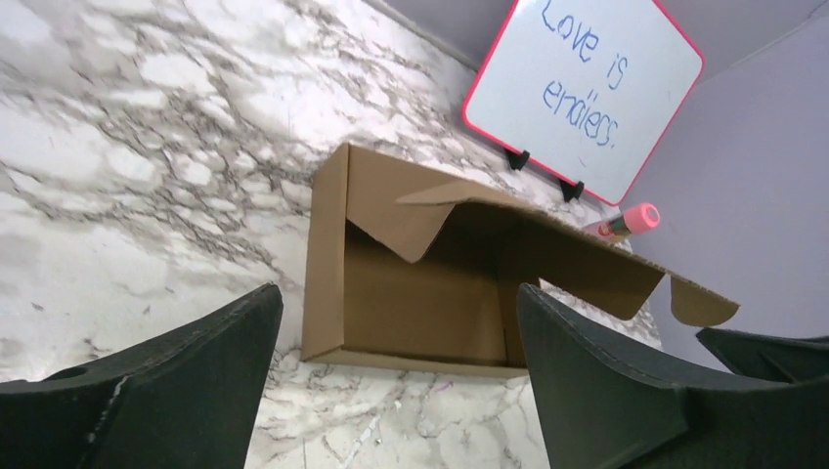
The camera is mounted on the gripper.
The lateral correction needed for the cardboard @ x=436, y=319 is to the right.
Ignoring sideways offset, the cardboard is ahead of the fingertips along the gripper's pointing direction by 141mm.
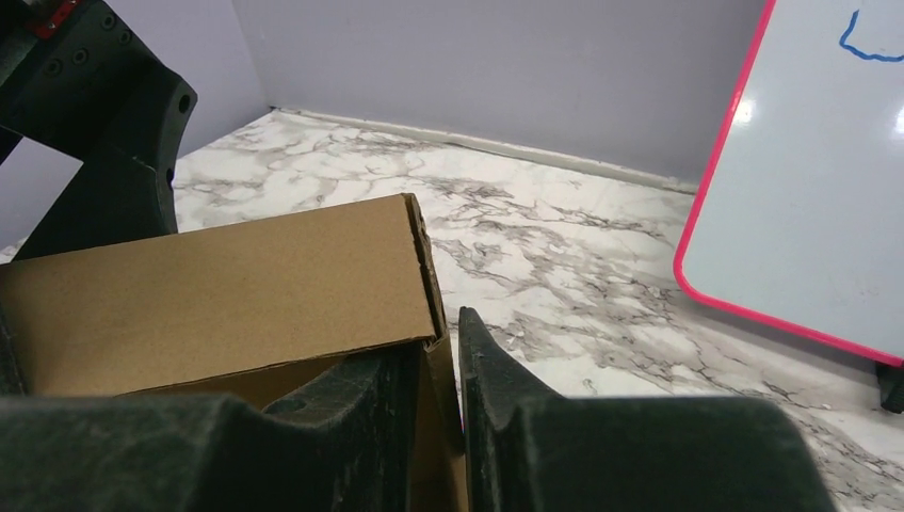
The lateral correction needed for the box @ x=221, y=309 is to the left.
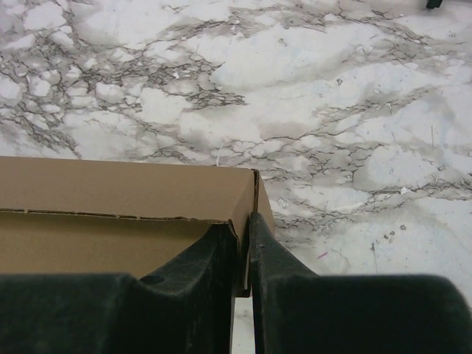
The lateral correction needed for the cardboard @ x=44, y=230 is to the left.
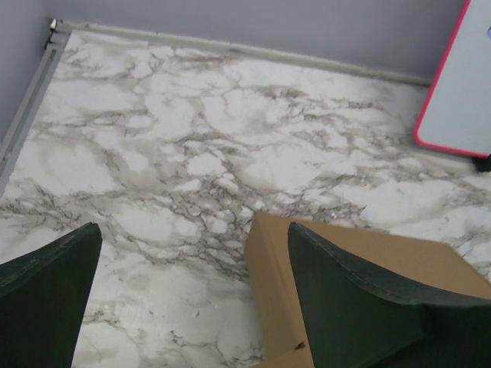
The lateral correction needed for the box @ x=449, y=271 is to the right.
